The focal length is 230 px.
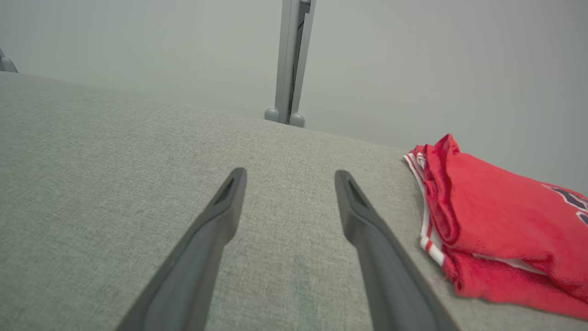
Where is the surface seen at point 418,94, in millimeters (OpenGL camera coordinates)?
(280, 152, -493)

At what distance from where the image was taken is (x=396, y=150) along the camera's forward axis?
0.296 meters

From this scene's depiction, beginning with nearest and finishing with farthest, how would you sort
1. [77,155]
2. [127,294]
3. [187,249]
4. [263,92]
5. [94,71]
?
[187,249]
[127,294]
[77,155]
[263,92]
[94,71]

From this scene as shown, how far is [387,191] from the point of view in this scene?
21.7 centimetres

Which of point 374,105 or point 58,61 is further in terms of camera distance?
point 58,61

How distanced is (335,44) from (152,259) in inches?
19.37

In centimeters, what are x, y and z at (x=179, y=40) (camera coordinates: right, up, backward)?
(-27.4, 29.8, -53.8)

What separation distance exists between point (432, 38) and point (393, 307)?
52.6cm

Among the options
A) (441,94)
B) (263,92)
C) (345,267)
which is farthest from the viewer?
(263,92)

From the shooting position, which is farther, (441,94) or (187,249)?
(441,94)

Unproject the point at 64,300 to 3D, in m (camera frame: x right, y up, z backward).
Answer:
(-0.123, -0.074, -0.113)

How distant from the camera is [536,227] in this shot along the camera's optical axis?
16.0cm

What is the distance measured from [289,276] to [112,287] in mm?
101

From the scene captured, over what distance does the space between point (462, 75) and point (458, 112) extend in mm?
83

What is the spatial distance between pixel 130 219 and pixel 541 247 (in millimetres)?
281

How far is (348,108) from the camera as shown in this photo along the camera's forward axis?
550mm

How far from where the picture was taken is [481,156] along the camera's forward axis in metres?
0.541

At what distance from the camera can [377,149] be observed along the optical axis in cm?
28.9

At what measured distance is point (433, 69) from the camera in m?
0.457

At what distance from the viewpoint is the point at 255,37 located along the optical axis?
49.7 cm

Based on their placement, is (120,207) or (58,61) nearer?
(120,207)

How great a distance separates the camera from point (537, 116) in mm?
457

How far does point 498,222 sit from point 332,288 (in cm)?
13.1
